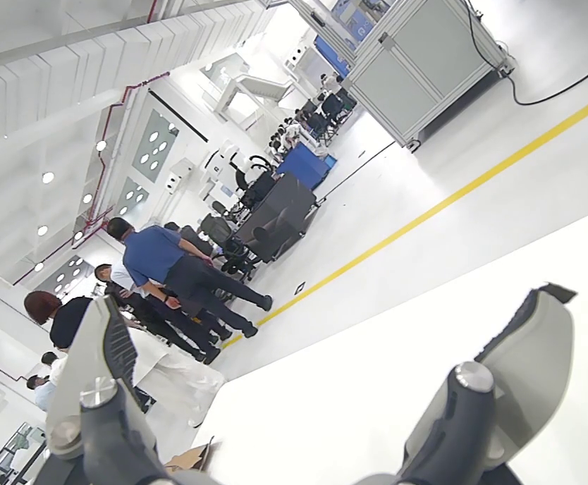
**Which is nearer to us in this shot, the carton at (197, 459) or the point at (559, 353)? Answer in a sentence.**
The nearer to the camera, of the carton at (197, 459) and the point at (559, 353), is the point at (559, 353).

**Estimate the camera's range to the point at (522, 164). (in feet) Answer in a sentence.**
From the lens, the point at (522, 164) is about 5.2 ft away.

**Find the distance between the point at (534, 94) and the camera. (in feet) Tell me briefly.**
The scene depth at the point at (534, 94) is 6.3 ft.

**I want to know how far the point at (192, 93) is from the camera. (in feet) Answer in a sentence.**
From the lens, the point at (192, 93) is about 17.8 ft away.

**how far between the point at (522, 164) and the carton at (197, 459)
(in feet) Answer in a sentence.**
A straight line from the point at (522, 164) to the carton at (197, 459) would be 5.8 ft long.

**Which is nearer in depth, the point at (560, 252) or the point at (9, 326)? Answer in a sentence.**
When the point at (560, 252) and the point at (9, 326) are compared by distance to the camera, the closer is the point at (560, 252).

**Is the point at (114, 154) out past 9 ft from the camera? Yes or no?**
yes

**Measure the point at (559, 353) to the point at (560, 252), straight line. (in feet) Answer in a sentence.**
A string stretched from the point at (559, 353) to the point at (560, 252) would measure 1.1 ft.

